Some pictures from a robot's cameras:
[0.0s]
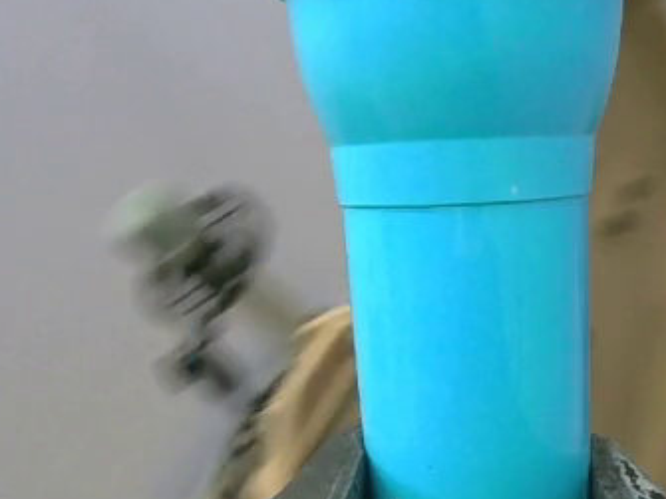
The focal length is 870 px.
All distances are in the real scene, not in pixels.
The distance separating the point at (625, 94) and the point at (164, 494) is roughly 703 mm.
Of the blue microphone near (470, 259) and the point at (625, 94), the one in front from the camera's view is the blue microphone near (470, 259).
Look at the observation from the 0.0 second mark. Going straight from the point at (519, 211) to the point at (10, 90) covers 888 mm.
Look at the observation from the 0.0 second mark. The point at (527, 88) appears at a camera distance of 99 mm.
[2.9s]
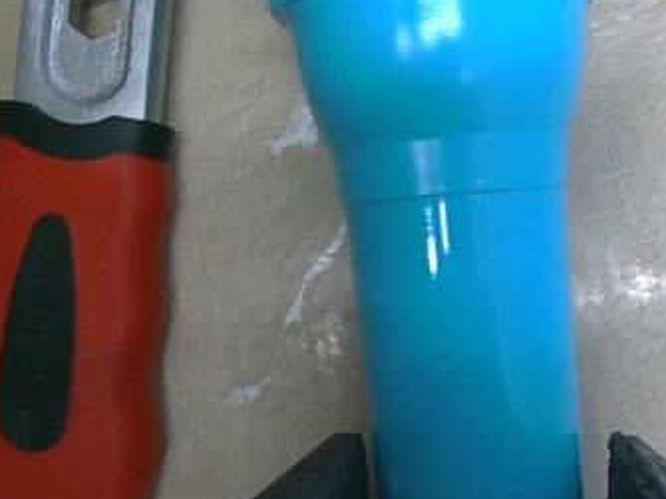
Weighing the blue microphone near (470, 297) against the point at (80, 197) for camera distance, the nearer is the blue microphone near (470, 297).
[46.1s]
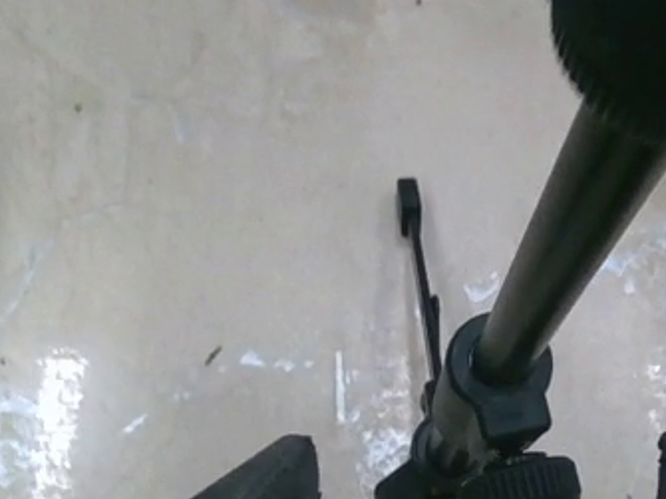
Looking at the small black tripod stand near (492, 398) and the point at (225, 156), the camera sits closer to the small black tripod stand near (492, 398).
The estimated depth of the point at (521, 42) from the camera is 366 mm.
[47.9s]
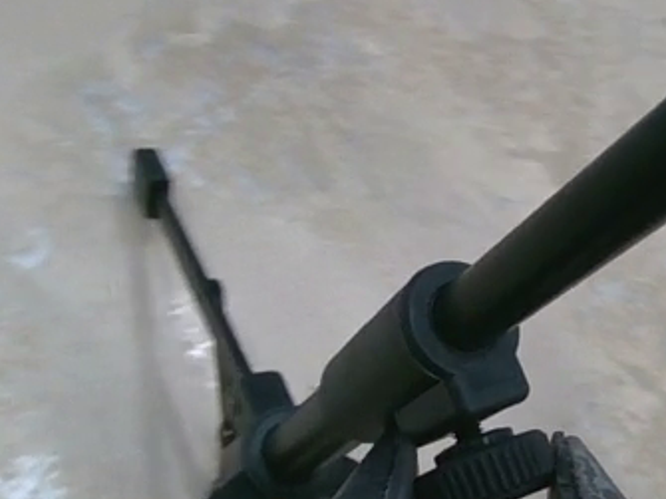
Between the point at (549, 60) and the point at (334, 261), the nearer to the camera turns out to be the point at (334, 261).
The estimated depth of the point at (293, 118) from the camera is 334 mm.
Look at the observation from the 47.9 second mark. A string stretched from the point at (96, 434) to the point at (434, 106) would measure 187 mm.
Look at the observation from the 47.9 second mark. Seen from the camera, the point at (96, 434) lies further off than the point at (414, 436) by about 124 mm.
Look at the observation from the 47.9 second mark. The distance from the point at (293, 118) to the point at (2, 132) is 96 mm.
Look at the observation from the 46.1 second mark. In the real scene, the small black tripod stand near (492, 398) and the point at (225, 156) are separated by 221 mm, point to point.
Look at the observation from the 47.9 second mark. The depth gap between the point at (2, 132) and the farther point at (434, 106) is 67 mm.
